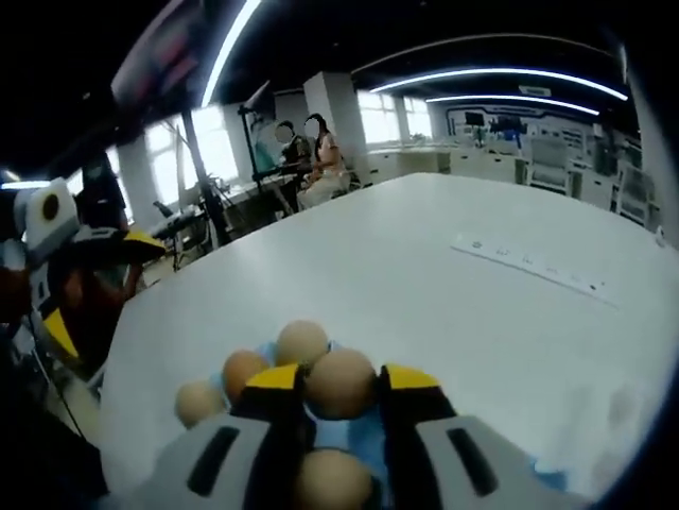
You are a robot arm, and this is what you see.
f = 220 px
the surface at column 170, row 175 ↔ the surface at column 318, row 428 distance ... 179.4 in
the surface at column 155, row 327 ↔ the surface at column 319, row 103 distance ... 174.6 in
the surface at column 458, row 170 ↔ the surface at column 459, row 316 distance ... 97.5 in
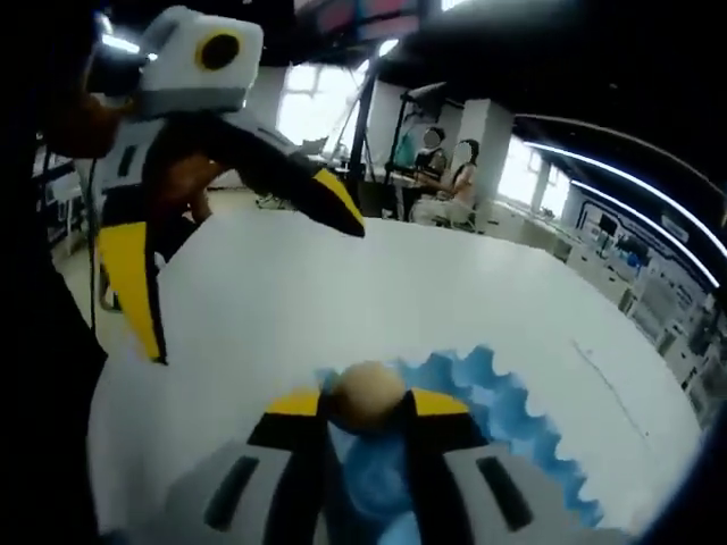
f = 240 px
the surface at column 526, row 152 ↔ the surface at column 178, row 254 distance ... 237.2 in
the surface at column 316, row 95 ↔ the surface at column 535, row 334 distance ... 173.6 in
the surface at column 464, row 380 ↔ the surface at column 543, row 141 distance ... 229.4 in
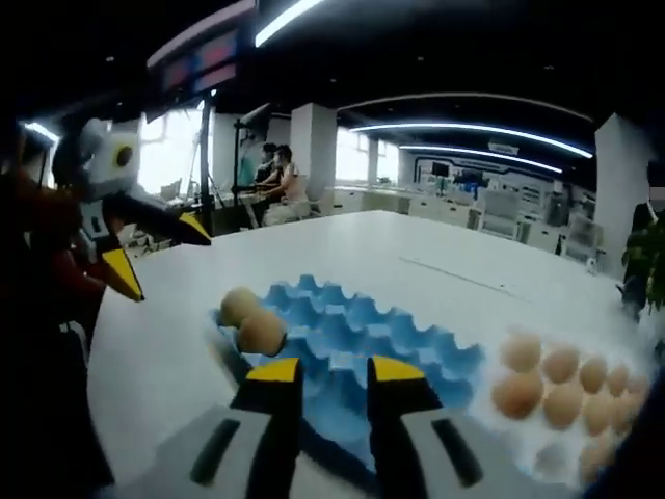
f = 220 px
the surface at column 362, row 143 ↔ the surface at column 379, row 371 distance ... 244.4 in
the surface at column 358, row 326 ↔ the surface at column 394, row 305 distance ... 4.3 in
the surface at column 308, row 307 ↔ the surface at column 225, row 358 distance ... 4.0 in
